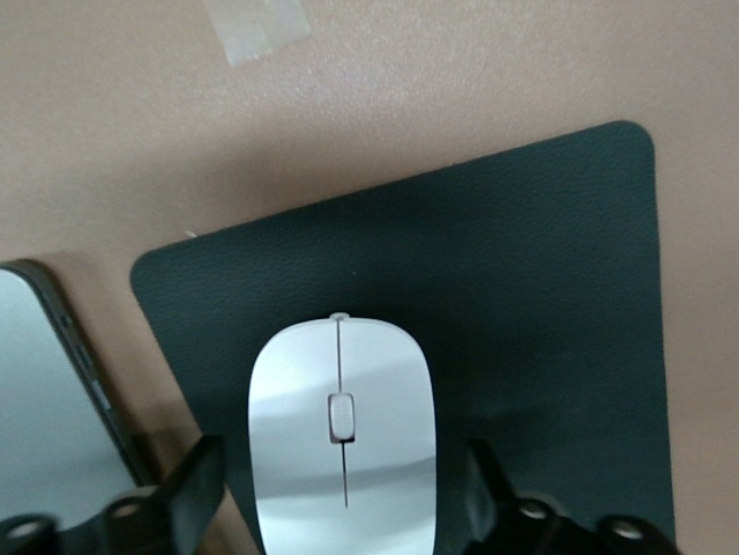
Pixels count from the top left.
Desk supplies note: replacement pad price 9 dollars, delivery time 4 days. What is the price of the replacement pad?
9 dollars
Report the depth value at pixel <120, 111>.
4.8 in
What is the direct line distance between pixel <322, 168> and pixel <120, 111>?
2.3 in
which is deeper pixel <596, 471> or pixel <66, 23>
pixel <596, 471>
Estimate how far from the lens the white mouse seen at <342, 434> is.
5.4 in
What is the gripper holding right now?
Nothing, as far as can be seen
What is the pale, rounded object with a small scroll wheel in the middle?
A white computer mouse
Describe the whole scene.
A white computer mouse rests on a dark green mat with rounded corners, on a tan surface. Part of a dark-edged device with a pale grey face shows at the left, and a piece of clear tape is stuck near the top. Two black gripper fingers reach in from the bottom edge.
